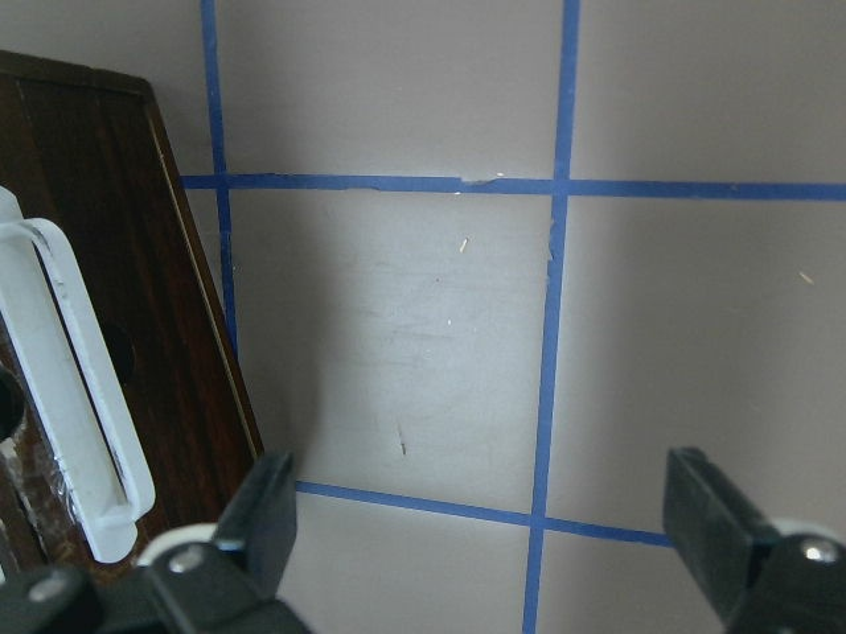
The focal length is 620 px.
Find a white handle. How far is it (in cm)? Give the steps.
Position in the image: (110, 498)
Edges: (4, 189), (130, 549)
Span in pixels = √((130 − 4)² + (549 − 189)²) = 381 px
Real span ≈ 19.6 cm
Depth = focal length × real span / span in pixels = 620 × 19.6 / 381 = 31.9 cm
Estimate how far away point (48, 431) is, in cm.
30.2
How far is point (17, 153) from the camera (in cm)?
32.1
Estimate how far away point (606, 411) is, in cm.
41.1
